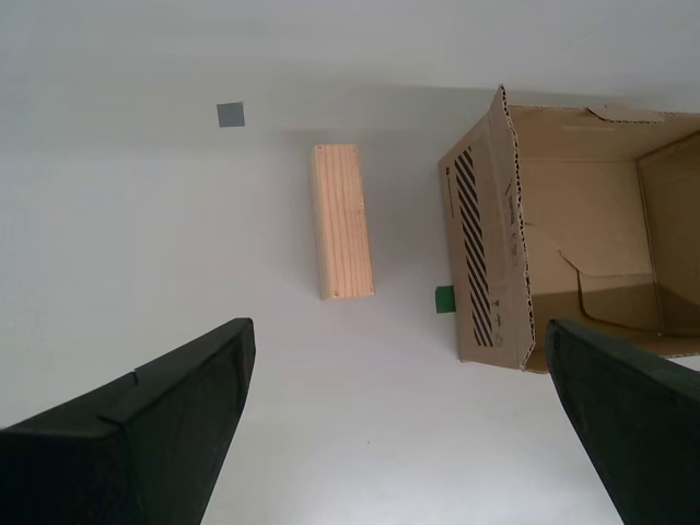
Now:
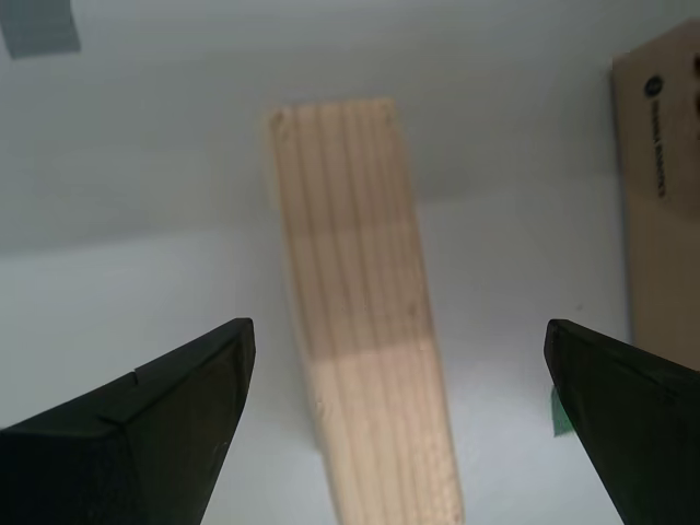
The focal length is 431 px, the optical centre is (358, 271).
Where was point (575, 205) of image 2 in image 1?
[442, 203]
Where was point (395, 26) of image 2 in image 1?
[361, 124]
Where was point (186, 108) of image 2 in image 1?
[273, 150]
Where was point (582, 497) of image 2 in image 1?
[447, 347]
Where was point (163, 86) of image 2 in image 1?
[265, 142]
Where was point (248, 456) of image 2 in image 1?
[284, 297]
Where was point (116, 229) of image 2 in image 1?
[241, 194]
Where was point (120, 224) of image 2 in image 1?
[243, 193]
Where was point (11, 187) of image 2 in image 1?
[204, 175]
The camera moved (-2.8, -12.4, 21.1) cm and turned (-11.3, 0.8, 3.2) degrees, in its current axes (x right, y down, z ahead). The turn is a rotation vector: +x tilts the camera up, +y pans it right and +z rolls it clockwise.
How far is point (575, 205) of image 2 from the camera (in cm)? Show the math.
Same point in image 1: (442, 203)
Lens distortion: small
Without the rotation = (442, 203) rotated by (11.3, -0.8, -3.2) degrees = (434, 107)
Disparity in x = 434 - 575 = -141 px
Pixels from centre = 434 - 358 = 76 px
Depth = (focal length * move right - pixels from centre * move ahead) / disparity = (431 * (-2.8) - 76 * 21.1) / (-141) = (-1206.8 - 1603.6) / (-141) = -2810.4 / (-141) = 19.9 cm
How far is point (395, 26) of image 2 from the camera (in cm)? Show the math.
Same point in image 1: (361, 124)
Lens distortion: small
Without the rotation = (361, 124) rotated by (11.3, -0.8, -3.2) degrees = (343, 21)
Disparity in x = 343 - 395 = -52 px
Pixels from centre = 343 - 358 = -15 px
Depth = (focal length * move right - pixels from centre * move ahead) / disparity = (431 * (-2.8) - (-15) * 21.1) / (-52) = (-1206.8 - (-316.5)) / (-52) = -890.3 / (-52) = 17.1 cm
